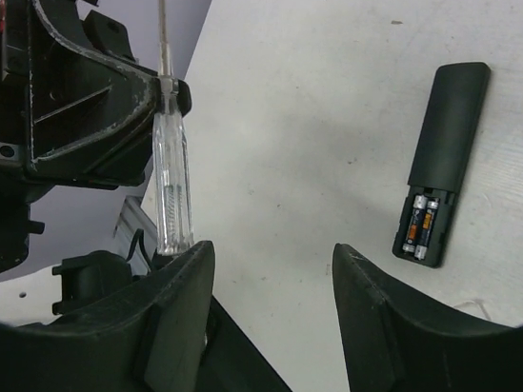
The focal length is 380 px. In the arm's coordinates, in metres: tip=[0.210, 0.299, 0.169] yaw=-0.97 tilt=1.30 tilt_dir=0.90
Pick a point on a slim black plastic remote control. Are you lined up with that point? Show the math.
Slim black plastic remote control: pixel (445, 131)
Where the gripper would land if lowered vertically: (452, 280)
Offset right in the image ≈ 0.016 m
Offset up in the image ≈ 0.104 m
Image right, in the arm's axes = (cos(yaw), sin(yaw)) = (cos(-0.97), sin(-0.97)) = (0.565, -0.825)
Image up, in the arm's axes = (-sin(yaw), cos(yaw)) = (0.825, 0.565)
Move = offset right × image right + offset up × image up = 0.016 × (0.565, -0.825) + 0.104 × (0.825, 0.565) = (0.095, 0.046) m
Target = tip + move = (0.210, 0.299) + (0.095, 0.046) = (0.305, 0.345) m
Distance to move = √(0.095² + 0.046²) = 0.106 m
Lined up (within 0.02 m)? 0.106 ≥ 0.02, so no
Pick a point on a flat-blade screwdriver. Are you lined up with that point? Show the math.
Flat-blade screwdriver: pixel (171, 192)
Where the gripper would land if lowered vertically: (452, 280)
Offset right in the image ≈ -0.009 m
Offset up in the image ≈ 0.018 m
Image right, in the arm's axes = (cos(yaw), sin(yaw)) = (cos(-0.97), sin(-0.97)) = (0.565, -0.825)
Image up, in the arm's axes = (-sin(yaw), cos(yaw)) = (0.825, 0.565)
Move = offset right × image right + offset up × image up = -0.009 × (0.565, -0.825) + 0.018 × (0.825, 0.565) = (0.010, 0.018) m
Target = tip + move = (0.210, 0.299) + (0.010, 0.018) = (0.220, 0.317) m
Distance to move = √(0.010² + 0.018²) = 0.021 m
Lined up (within 0.02 m)? 0.021 ≥ 0.02, so no
